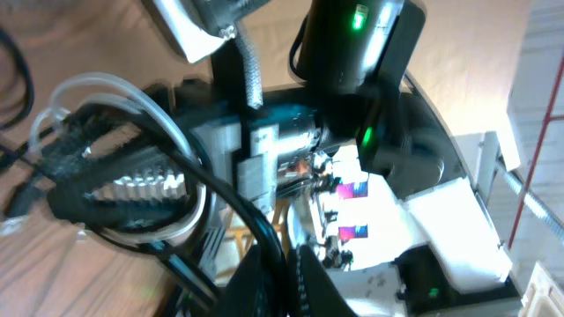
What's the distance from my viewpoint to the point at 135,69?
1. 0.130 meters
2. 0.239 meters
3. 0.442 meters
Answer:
3
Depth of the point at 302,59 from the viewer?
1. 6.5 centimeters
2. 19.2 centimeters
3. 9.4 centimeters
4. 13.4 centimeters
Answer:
2
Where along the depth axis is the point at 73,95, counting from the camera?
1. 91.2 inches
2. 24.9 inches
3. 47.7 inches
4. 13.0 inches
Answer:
4
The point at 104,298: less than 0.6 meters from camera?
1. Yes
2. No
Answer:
1
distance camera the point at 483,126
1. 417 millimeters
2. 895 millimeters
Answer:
2
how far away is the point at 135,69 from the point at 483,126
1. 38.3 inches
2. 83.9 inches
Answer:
1
